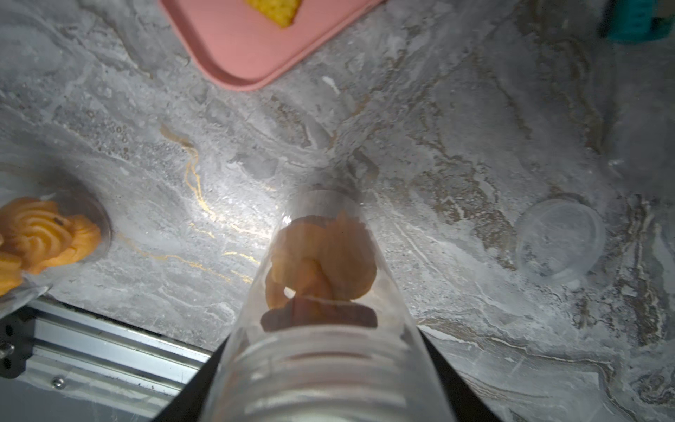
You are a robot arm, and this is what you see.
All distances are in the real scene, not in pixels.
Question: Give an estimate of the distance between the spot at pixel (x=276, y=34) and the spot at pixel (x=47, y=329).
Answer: 0.31 m

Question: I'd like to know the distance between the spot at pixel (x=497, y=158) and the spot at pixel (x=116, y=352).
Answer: 0.36 m

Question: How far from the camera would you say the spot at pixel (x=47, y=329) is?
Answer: 0.21 m

